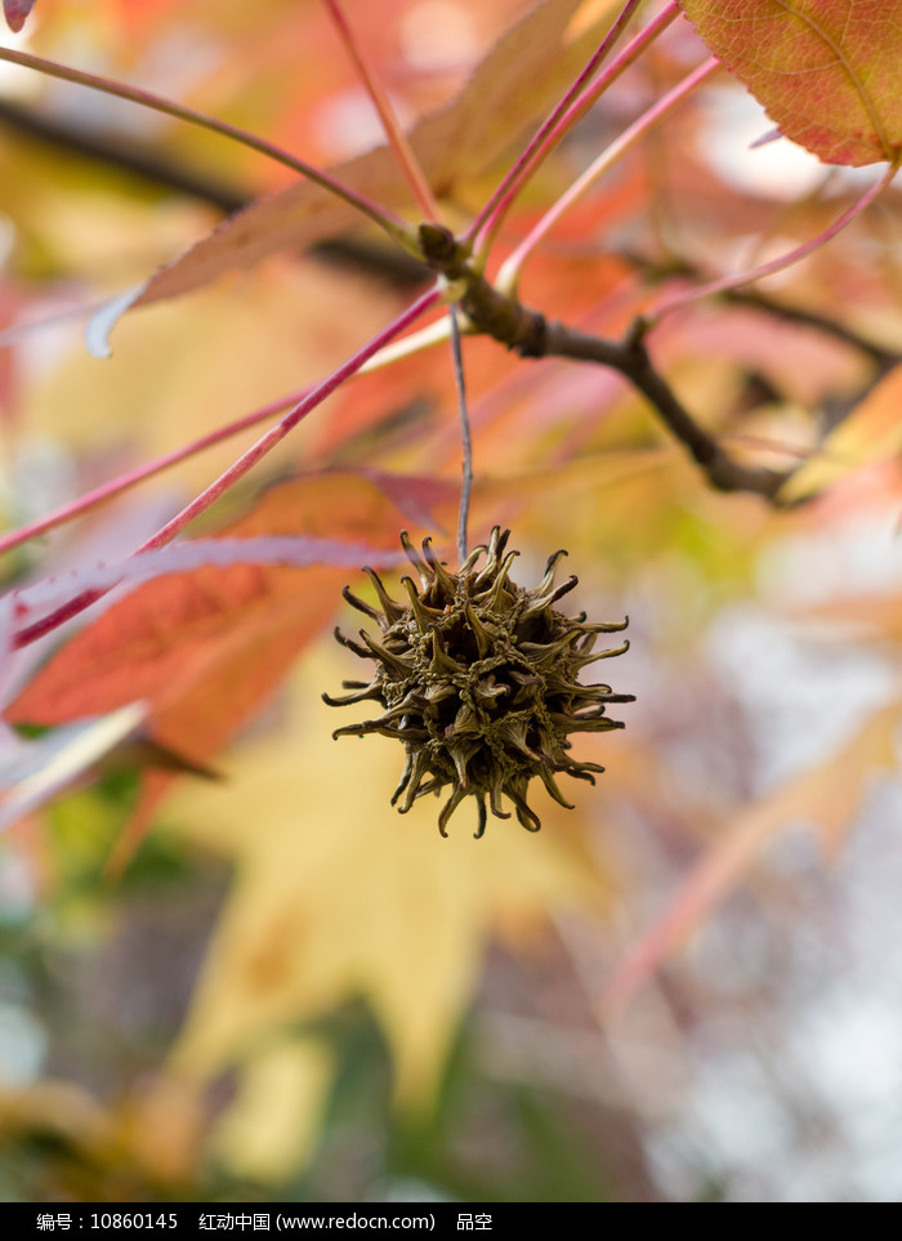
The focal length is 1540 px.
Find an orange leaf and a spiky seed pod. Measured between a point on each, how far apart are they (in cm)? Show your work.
Orange leaf: pixel (213, 628), depth ≈ 19.4 cm
Spiky seed pod: pixel (479, 681), depth ≈ 16.1 cm
Gap across the image ≈ 3.3 cm
Depth gap = 19.4 - 16.1 = 3.3 cm
Distance = √(gap across the image² + depth gap²) = √(3.3² + 3.3²) = 4.7 cm
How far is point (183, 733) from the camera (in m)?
0.207
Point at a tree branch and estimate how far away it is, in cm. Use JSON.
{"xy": [590, 348], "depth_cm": 18.6}
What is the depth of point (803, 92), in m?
0.154
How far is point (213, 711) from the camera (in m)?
0.208
